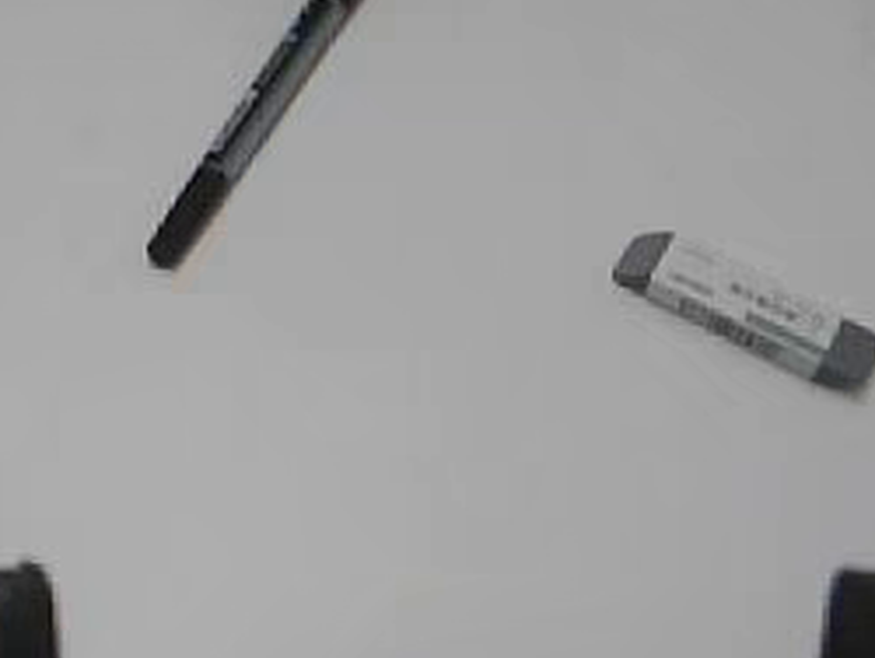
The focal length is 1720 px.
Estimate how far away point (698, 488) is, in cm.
39.7
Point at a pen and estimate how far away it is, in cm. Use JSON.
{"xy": [285, 75], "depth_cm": 44.7}
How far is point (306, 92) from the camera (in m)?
0.454
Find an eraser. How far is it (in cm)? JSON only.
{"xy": [747, 309], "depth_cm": 41.3}
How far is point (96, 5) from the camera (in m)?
0.466
